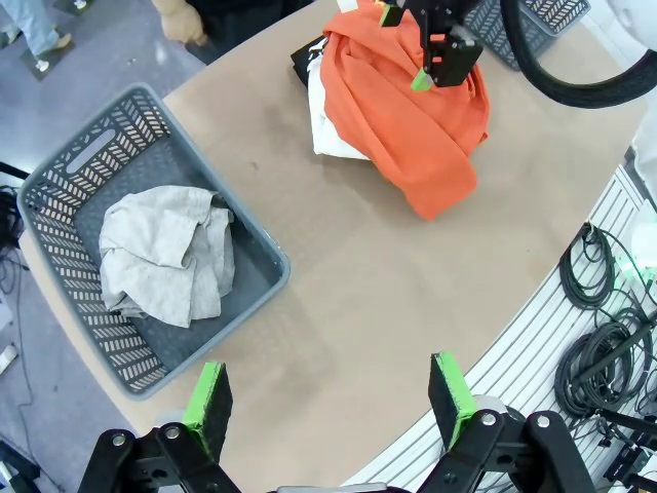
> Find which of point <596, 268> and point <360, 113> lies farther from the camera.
point <596, 268>
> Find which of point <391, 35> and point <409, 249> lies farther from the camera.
point <409, 249>
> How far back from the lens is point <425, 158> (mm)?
418mm
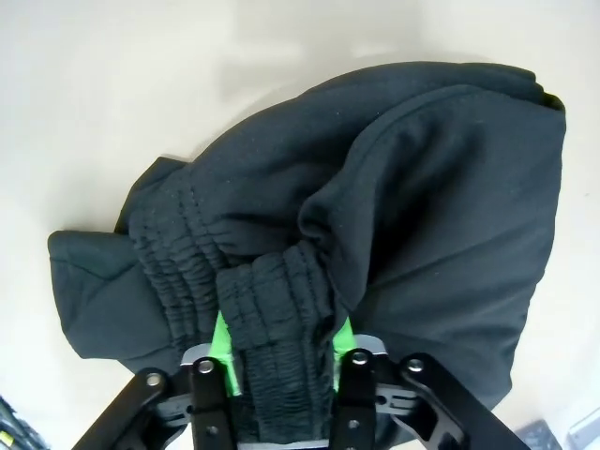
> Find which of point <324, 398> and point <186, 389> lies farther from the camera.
point <324, 398>
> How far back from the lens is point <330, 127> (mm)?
125mm
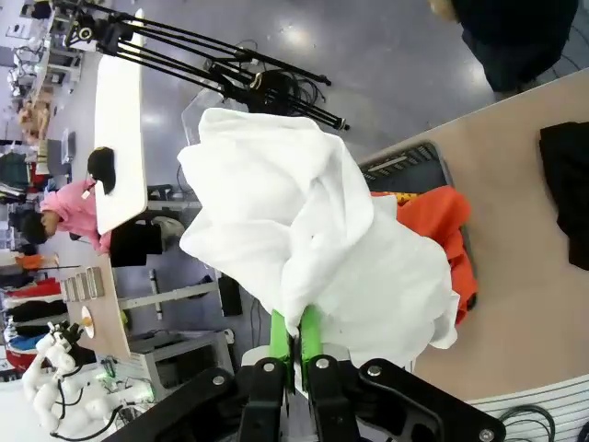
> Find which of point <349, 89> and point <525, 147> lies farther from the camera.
point <349, 89>
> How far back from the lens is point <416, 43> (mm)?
1465mm
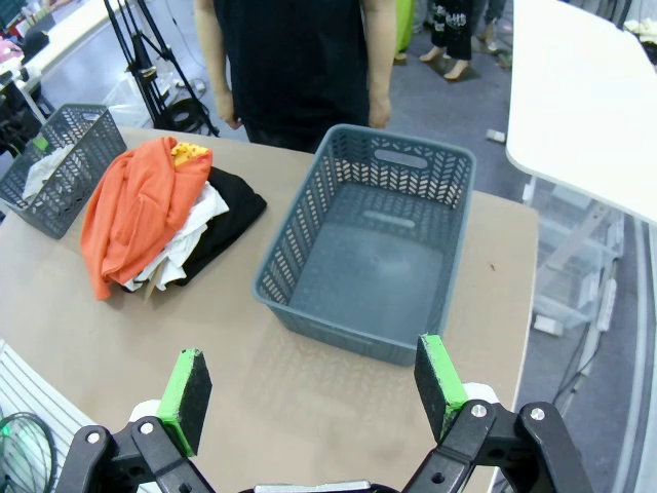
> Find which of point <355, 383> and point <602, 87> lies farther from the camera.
point <602, 87>
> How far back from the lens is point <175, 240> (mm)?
531mm
